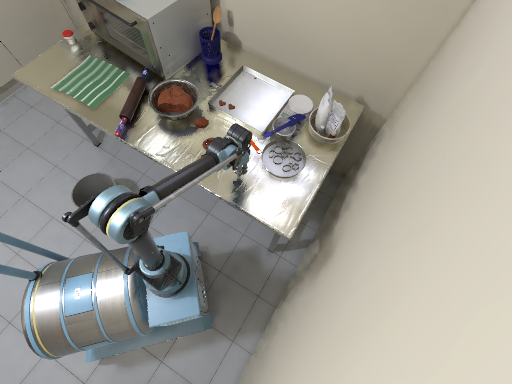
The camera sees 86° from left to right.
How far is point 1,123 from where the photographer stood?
230.5 centimetres

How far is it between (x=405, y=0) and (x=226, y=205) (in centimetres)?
156.4

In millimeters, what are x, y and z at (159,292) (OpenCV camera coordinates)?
(-405, 421, 1152)

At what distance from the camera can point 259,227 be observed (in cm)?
204.4

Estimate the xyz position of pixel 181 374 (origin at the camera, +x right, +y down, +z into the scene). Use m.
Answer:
(-0.443, 1.086, 1.635)

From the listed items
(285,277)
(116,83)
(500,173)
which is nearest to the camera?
(500,173)

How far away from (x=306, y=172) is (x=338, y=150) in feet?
0.75

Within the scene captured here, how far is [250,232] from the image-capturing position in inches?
79.68

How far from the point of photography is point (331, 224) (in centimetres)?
144.7

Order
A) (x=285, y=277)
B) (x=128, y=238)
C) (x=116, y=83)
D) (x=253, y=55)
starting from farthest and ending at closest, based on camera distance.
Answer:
(x=285, y=277), (x=253, y=55), (x=116, y=83), (x=128, y=238)

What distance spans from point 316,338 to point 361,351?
0.26 m

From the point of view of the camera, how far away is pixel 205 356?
168.0 centimetres

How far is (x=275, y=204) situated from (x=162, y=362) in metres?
1.22

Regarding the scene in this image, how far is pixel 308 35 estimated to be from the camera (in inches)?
56.94

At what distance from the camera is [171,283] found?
113.9 cm

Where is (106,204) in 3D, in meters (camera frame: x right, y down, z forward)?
(-0.338, 0.028, 0.622)

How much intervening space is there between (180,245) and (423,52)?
4.696 feet

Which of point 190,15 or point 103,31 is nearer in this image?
point 190,15

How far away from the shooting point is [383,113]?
62.18 inches

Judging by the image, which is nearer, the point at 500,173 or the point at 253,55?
the point at 500,173

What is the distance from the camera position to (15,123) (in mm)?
2313

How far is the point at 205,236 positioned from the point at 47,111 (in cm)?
180.9

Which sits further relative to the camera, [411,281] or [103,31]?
[103,31]
